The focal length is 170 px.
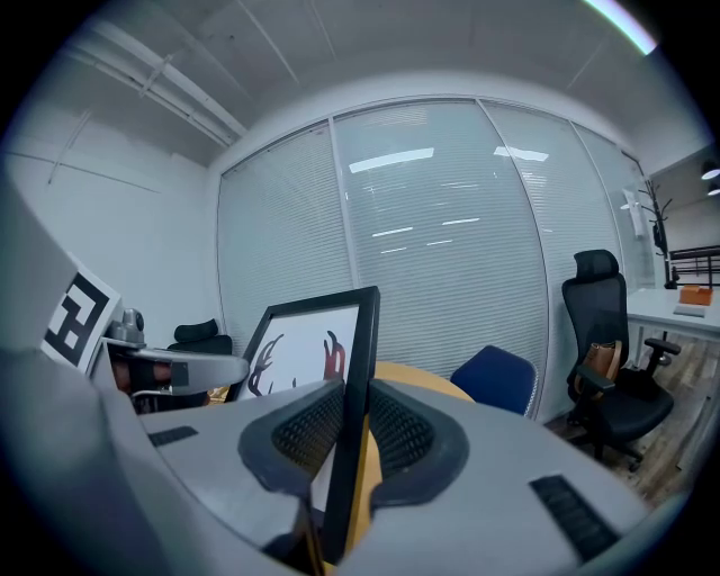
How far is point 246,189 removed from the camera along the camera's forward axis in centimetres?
97.7

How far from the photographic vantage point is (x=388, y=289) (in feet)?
2.69

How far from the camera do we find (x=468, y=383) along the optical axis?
54.9cm

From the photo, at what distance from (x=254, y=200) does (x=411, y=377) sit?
4.497ft

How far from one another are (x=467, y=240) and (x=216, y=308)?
1.64m

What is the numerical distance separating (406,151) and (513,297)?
38.17 inches

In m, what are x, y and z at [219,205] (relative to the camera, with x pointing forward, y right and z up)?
(1.032, -1.122, 0.697)

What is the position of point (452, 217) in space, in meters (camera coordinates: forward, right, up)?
(0.743, 0.455, 0.373)

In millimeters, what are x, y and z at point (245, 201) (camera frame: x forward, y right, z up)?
(978, -811, 641)

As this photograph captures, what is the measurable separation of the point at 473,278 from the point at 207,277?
67.88 inches

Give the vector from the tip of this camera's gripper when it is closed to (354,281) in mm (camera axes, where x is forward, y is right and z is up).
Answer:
(744, -24, 108)

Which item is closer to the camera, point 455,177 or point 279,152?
point 455,177

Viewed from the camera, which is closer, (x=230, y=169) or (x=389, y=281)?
(x=389, y=281)

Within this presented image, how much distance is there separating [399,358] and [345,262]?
56.1 centimetres

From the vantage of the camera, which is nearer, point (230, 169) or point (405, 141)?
point (405, 141)

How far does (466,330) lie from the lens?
2.454ft

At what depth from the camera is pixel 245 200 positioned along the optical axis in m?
0.98

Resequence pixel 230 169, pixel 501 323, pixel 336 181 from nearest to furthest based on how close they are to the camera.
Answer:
pixel 501 323, pixel 336 181, pixel 230 169

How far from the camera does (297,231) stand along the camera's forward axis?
90.6 centimetres

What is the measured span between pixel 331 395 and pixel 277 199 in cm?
117.6

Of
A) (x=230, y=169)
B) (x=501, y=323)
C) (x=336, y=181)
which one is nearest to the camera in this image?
(x=501, y=323)

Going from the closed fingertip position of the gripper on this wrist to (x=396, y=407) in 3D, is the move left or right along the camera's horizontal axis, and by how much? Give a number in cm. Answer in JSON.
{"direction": "right", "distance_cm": 2.6}

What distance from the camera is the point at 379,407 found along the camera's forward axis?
3.63 inches

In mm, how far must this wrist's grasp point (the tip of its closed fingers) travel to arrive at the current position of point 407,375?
618

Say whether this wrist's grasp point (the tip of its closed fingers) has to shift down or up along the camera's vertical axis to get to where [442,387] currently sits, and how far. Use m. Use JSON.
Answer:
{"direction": "down", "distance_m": 0.263}

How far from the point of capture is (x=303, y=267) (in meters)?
0.90

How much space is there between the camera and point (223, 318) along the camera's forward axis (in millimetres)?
1026
